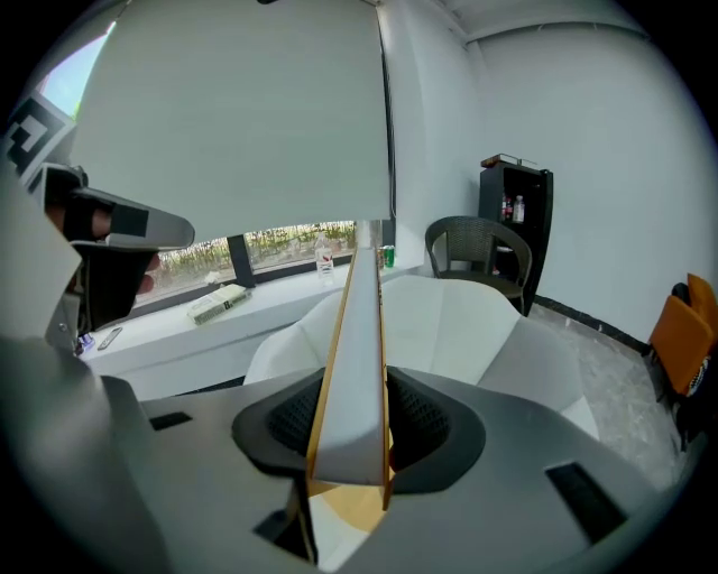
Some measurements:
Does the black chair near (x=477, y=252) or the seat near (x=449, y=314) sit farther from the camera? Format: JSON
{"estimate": "black chair"}

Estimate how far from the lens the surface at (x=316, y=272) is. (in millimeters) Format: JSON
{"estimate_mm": 909}

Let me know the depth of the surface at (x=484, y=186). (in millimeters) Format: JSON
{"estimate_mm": 1000}

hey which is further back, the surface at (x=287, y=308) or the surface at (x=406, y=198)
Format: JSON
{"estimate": "surface at (x=406, y=198)"}

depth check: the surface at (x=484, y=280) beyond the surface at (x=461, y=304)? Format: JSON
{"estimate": true}

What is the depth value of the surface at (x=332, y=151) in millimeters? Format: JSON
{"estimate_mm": 733}

